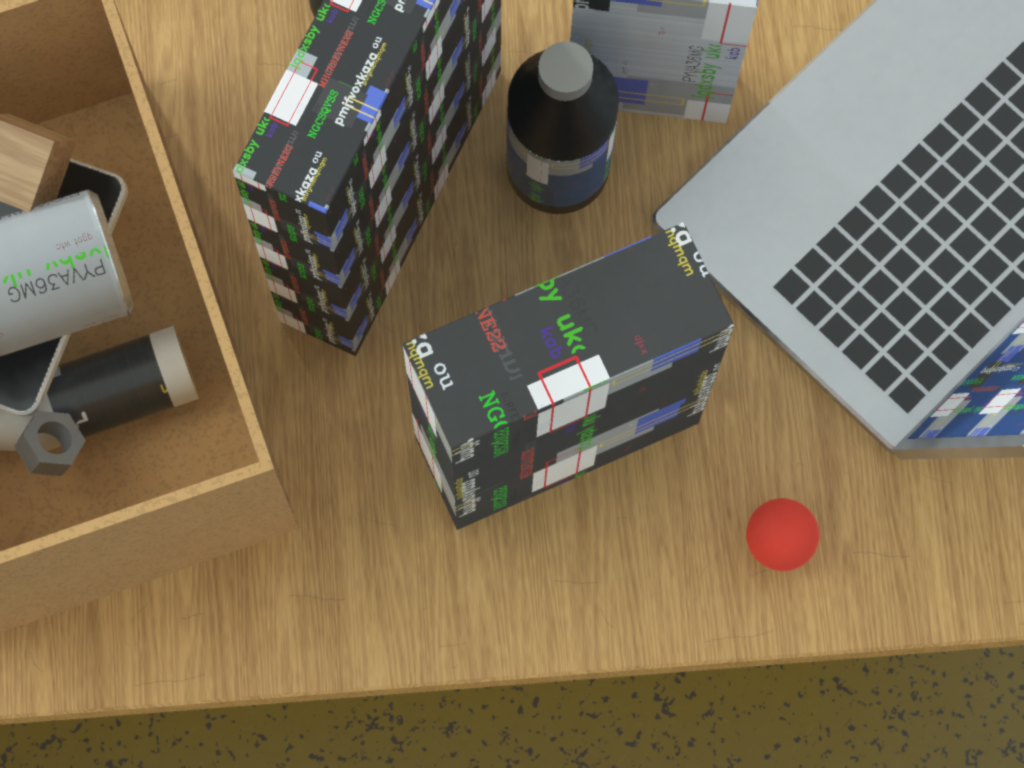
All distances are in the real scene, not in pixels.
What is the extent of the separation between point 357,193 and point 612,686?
1021 millimetres

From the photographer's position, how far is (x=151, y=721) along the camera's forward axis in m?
2.177

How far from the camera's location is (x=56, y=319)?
4.426ft

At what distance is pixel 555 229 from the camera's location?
148.8 centimetres

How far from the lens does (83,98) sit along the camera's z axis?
4.878 ft

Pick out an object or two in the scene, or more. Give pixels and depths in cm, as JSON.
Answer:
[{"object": "nut", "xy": [60, 432], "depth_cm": 140.1}, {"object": "box", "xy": [362, 151], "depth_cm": 121.6}]

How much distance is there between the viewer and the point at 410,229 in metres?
1.452

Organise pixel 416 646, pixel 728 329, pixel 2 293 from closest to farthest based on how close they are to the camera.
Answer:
pixel 728 329
pixel 2 293
pixel 416 646

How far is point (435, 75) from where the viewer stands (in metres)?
1.312

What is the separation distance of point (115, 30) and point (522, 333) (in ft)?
0.968

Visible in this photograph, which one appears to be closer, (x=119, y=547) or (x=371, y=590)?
(x=119, y=547)

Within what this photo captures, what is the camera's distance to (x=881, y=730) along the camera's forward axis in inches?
85.84

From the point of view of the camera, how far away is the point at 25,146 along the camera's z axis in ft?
4.434

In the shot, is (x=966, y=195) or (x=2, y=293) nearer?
(x=2, y=293)

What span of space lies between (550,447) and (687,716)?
35.45 inches

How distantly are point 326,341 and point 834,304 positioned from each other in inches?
12.08

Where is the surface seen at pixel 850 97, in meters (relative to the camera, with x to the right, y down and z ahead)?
(0.208, -0.176, 1.498)

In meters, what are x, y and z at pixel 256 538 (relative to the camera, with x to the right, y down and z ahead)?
(-0.150, 0.091, 1.426)
